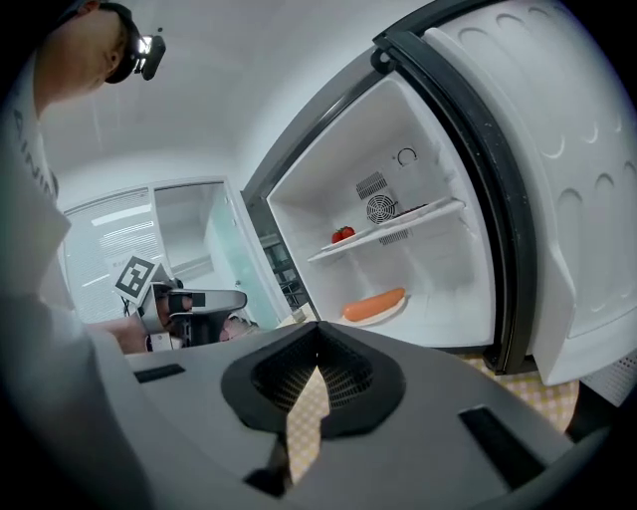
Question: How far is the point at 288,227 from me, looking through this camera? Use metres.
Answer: 0.373 metres, roughly.

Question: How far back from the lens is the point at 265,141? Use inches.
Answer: Around 50.9 inches.

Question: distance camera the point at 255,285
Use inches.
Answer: Around 72.4 inches.

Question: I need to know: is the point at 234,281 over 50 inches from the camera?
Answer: Yes.

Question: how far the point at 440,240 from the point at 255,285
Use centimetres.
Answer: 195.8 centimetres

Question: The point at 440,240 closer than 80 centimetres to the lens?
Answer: Yes.

